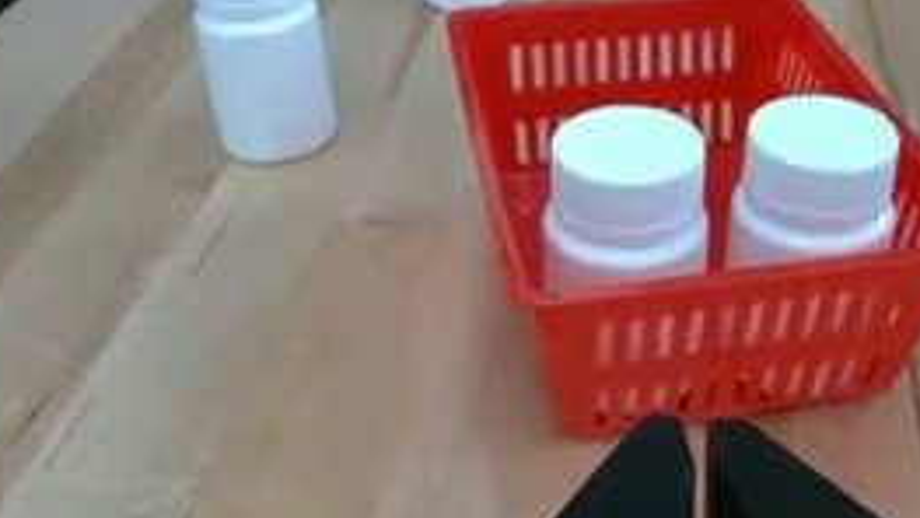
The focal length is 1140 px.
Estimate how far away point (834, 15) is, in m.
0.493
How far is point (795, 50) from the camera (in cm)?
36.4
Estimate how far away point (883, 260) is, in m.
0.258
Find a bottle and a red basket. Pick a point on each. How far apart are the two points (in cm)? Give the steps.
Bottle: at (257, 22), depth ≈ 36.3 cm
Red basket: at (785, 337), depth ≈ 27.2 cm
Offset in the image plane ≈ 18.2 cm
Depth offset = 36.3 - 27.2 = 9.1 cm
Total distance = √(offset in the image plane² + depth offset²) = √(18.2² + 9.1²) = 20.3 cm
